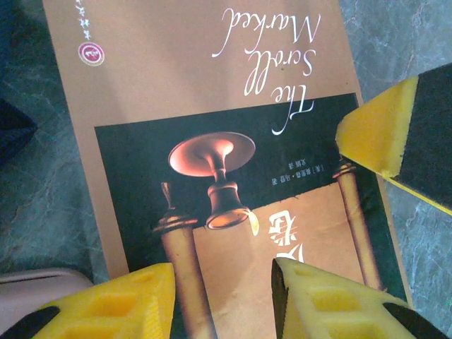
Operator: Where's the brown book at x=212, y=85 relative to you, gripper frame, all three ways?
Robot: Left: 0.6 cm; up: 5.4 cm; forward: 4.8 cm.
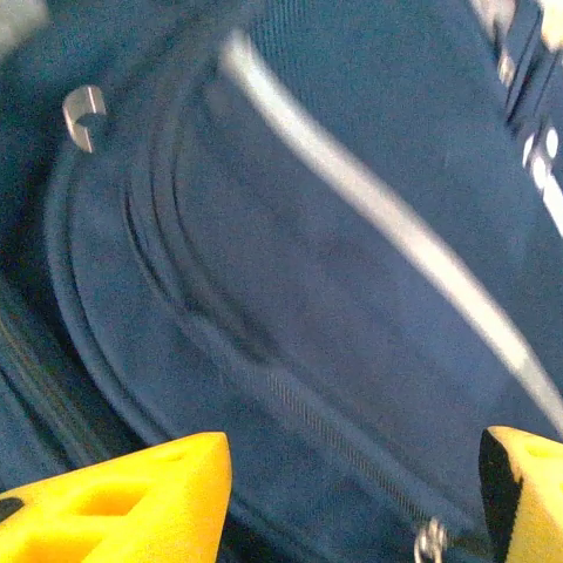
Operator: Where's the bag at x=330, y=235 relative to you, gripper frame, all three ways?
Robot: Left: 0.7 cm; up: 2.5 cm; forward: 5.9 cm.
